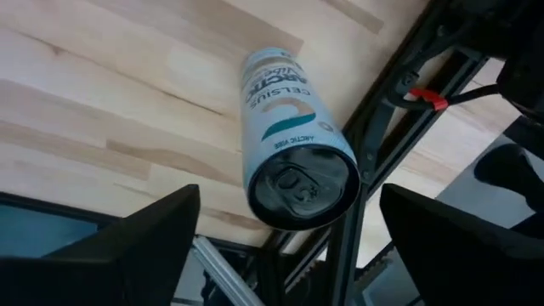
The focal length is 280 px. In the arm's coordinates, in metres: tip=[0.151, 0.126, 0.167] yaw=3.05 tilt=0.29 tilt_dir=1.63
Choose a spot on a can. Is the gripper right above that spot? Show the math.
Can: at (292, 139)
Spot straight below the gripper: (291, 163)
Gap right in the picture ~ 0.000 m
Gap up in the picture ~ 0.012 m
Picture right, in the arm's axes = (cos(yaw), sin(yaw)) = (cos(3.05), sin(3.05)) = (-0.996, 0.091)
Picture up, in the arm's axes = (-sin(yaw), cos(yaw)) = (-0.091, -0.996)
Move = gap right * picture right + gap up * picture up = 0.000 * (-0.996, 0.091) + 0.012 * (-0.091, -0.996) = (-0.001, -0.012) m
Target = tip + move = (0.151, 0.126) + (-0.001, -0.012) = (0.150, 0.114) m
Distance to move = sqrt((-0.001)**2 + (-0.012)**2) = 0.012 m
Lined up (within 0.02 m)? 0.012 < 0.02, so yes
